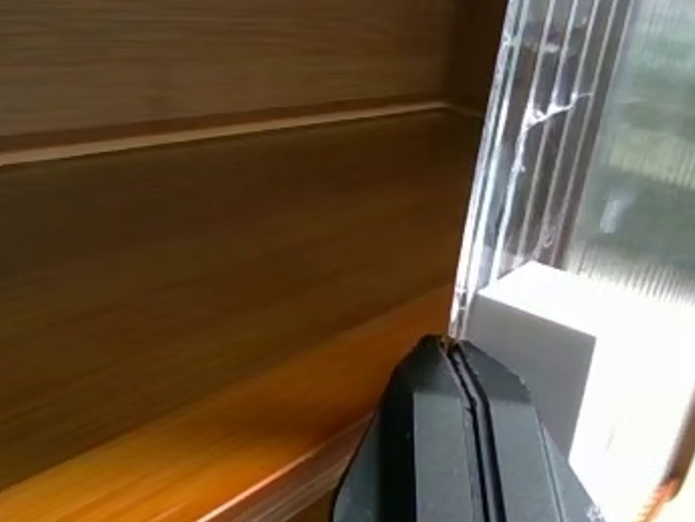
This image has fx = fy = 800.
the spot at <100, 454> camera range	13.6 cm
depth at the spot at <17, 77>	27.4 cm
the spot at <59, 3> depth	27.7 cm
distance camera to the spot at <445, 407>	8.5 cm
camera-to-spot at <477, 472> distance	7.7 cm
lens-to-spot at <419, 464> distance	7.6 cm
